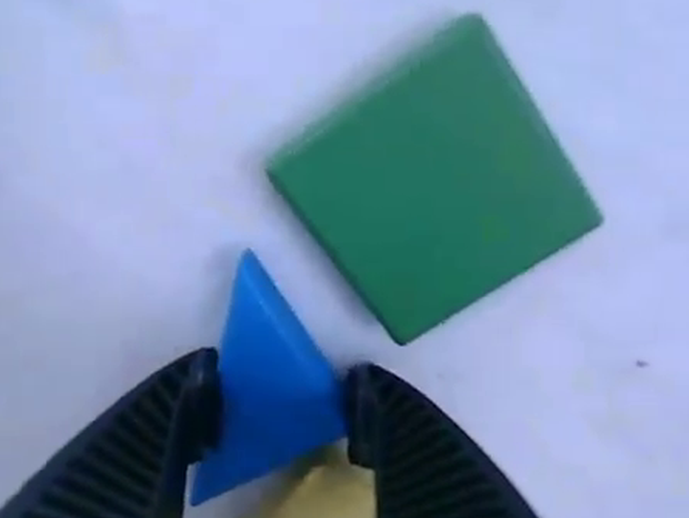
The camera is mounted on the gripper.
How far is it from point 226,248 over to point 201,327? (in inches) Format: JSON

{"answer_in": 0.6}

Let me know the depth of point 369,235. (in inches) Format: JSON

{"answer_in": 4.3}

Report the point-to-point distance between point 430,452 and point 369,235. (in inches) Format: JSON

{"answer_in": 1.3}

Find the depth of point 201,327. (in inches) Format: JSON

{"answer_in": 4.7}

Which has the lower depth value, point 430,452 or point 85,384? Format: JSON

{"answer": "point 430,452"}

